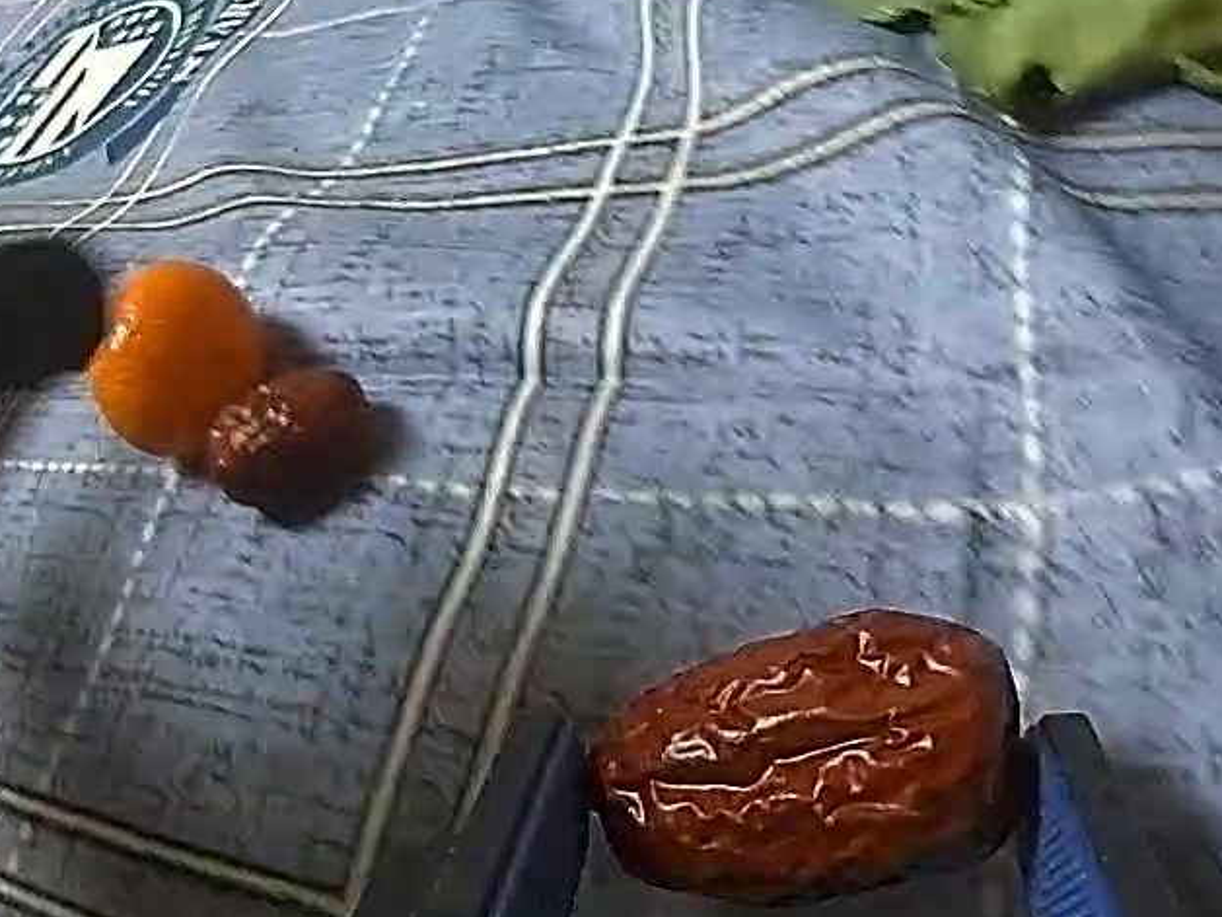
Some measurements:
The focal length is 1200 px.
**Question:** If a curtain were drawn across the photo starting from the right edge, would the wrinkled red date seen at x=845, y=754 be hidden before the centre is?
(A) yes (B) no
**Answer:** (A)

**Question:** Suppose you stand behind the camera facing the same way. Which shoulder, right or left, is the wrinkled red date farther from?
(A) left (B) right
**Answer:** (A)

